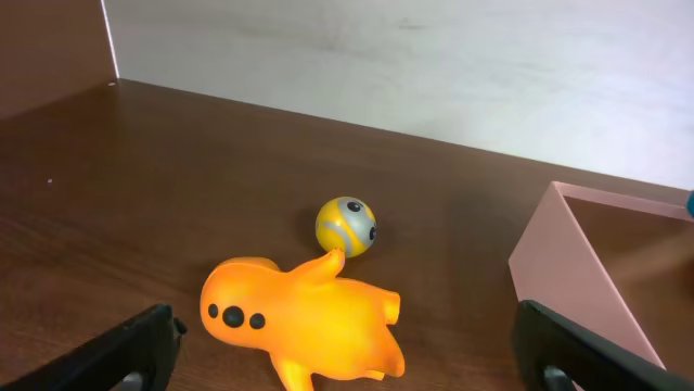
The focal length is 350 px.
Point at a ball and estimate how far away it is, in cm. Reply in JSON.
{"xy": [345, 221], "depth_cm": 30.6}
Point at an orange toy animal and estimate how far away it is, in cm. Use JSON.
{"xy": [301, 314], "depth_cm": 21.4}
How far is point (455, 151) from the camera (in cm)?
57.5
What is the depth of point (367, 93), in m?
0.586
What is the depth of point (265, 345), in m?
0.219
